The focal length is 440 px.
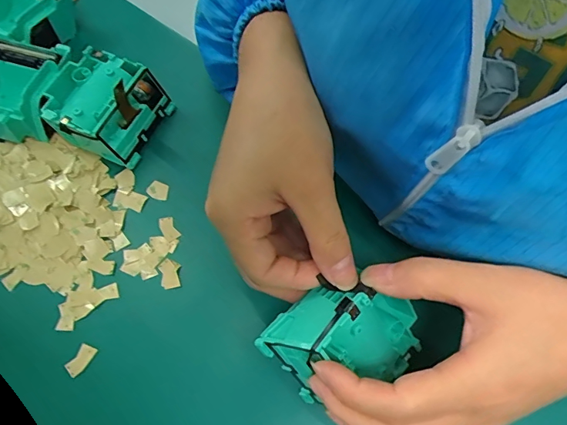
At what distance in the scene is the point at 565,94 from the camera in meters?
0.150

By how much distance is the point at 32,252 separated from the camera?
1.048 ft

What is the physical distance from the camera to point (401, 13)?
0.190m

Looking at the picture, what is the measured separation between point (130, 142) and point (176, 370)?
17.6 cm

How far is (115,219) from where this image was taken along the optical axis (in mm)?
334

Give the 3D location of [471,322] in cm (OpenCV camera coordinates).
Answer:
(9.1, 5.3, 21.0)

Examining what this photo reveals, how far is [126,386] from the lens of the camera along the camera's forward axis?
0.950ft

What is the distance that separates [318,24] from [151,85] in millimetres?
184

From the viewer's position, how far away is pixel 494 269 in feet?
0.700

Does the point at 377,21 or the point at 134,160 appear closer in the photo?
the point at 377,21

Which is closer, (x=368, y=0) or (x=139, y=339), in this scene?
(x=368, y=0)

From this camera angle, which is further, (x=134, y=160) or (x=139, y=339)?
(x=134, y=160)

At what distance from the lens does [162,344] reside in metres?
0.303

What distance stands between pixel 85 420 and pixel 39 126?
221 millimetres

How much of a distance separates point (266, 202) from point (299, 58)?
0.084 metres

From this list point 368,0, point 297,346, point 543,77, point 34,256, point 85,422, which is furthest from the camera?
point 34,256

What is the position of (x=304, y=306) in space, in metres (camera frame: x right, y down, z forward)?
(0.012, 0.053, 0.244)

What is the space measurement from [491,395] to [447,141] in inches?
4.54

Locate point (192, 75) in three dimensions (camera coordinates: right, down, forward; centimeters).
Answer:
(-8.9, -13.4, 43.1)

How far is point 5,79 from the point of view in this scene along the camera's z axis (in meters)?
0.367

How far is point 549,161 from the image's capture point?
18.5cm

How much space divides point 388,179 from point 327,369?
10.7cm

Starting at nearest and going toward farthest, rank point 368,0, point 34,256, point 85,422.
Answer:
point 368,0 → point 85,422 → point 34,256
